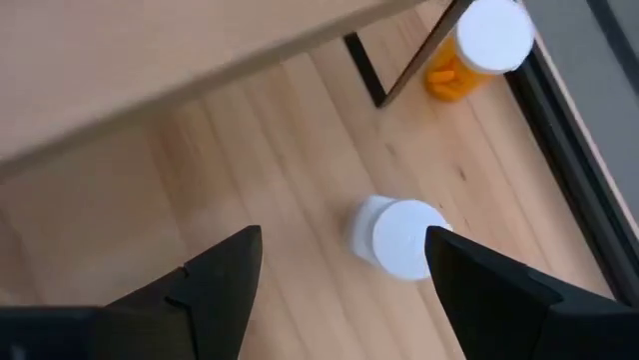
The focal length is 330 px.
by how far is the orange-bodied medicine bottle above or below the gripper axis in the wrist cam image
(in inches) In the wrist camera image, the vertical offset of the orange-bodied medicine bottle from the gripper's pointing line is 2.4 inches up.
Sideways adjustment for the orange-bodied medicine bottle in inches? The lateral offset of the orange-bodied medicine bottle from the gripper fingertips is 3.4 inches to the right.
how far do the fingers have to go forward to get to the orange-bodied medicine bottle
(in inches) The remaining forward travel before the fingers are even with the orange-bodied medicine bottle is 4.2 inches.
